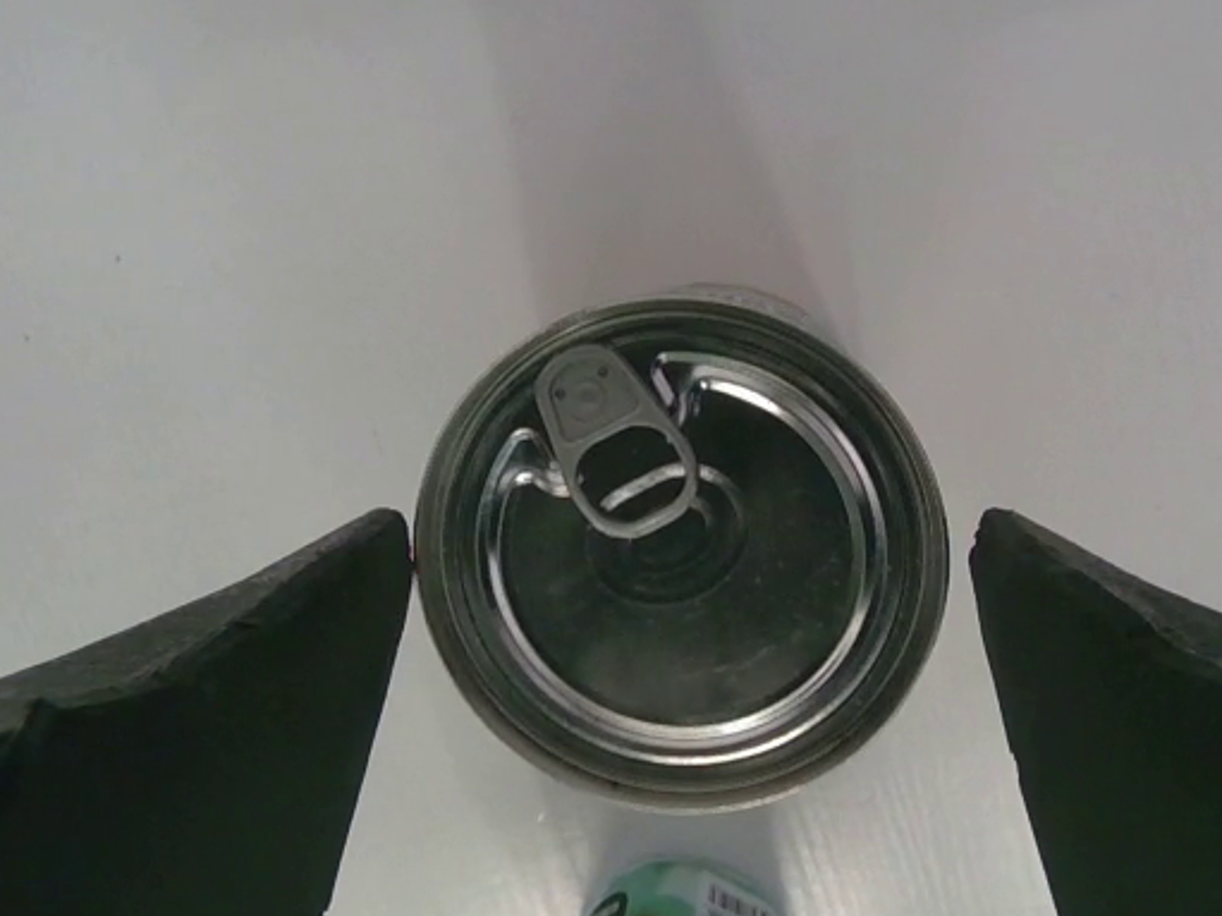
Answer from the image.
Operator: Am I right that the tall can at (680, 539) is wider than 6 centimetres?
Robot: yes
